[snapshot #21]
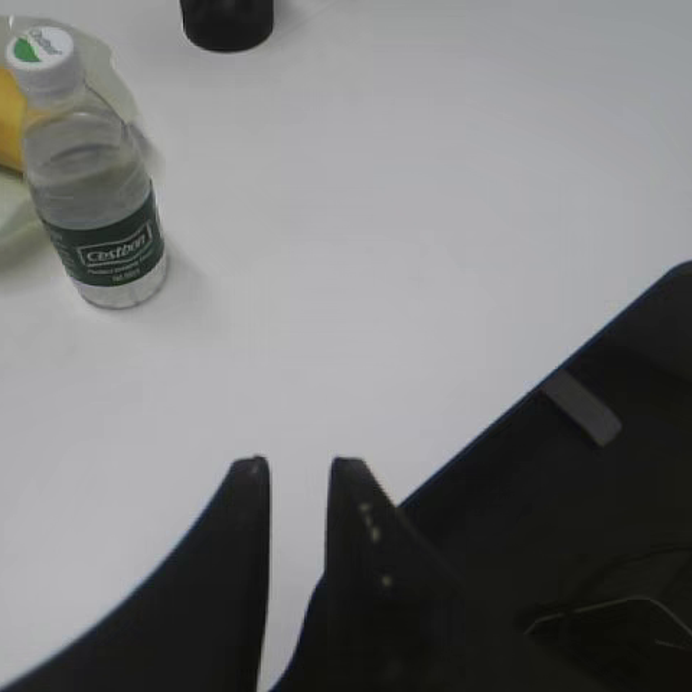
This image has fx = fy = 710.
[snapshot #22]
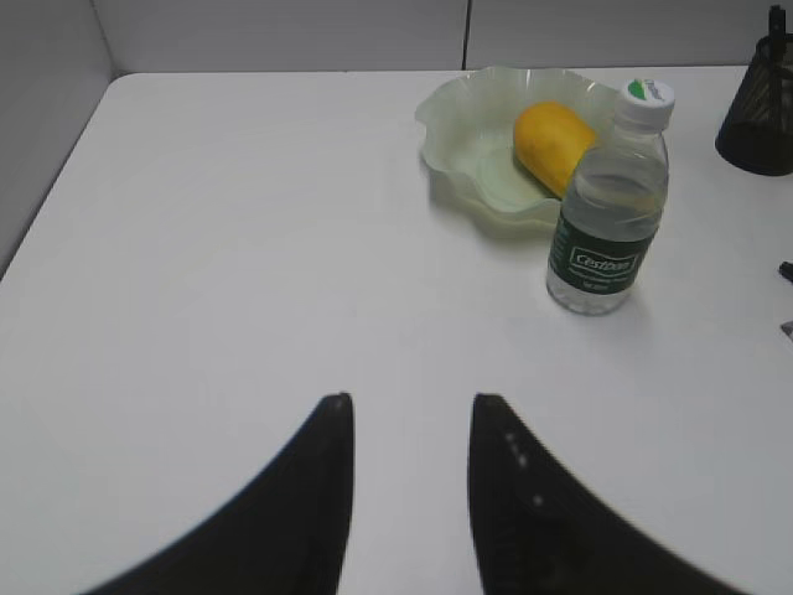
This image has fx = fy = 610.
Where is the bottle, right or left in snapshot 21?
left
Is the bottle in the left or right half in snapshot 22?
right
